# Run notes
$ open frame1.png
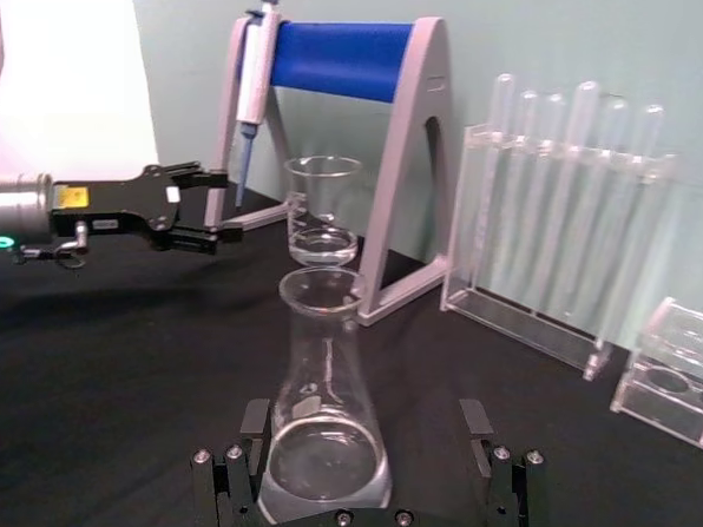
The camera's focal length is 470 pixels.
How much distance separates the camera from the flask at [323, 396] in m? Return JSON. {"estimate_m": 0.227}
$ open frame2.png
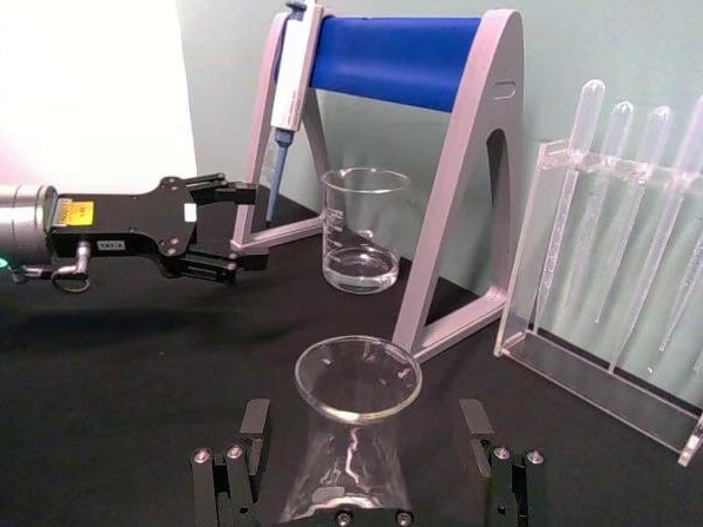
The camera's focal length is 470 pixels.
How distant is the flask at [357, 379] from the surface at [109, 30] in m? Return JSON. {"estimate_m": 0.943}
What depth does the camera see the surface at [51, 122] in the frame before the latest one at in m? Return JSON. {"estimate_m": 0.918}
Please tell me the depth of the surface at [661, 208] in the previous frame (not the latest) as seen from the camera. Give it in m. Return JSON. {"estimate_m": 0.387}
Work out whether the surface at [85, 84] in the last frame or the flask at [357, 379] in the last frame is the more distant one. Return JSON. {"estimate": "surface at [85, 84] in the last frame"}
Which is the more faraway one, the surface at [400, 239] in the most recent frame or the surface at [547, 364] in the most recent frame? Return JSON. {"estimate": "surface at [400, 239] in the most recent frame"}
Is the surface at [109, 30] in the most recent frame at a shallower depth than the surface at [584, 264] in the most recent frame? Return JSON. {"estimate": false}
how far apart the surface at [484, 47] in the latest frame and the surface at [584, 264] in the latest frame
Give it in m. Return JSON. {"estimate_m": 0.207}
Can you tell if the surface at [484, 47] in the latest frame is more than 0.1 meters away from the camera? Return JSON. {"estimate": true}
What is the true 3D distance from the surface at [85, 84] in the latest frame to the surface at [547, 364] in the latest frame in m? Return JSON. {"estimate_m": 0.931}
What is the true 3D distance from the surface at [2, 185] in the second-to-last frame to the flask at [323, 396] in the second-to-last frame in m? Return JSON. {"estimate_m": 0.303}
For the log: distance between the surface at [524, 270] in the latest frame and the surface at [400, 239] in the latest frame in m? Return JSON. {"estimate_m": 0.224}
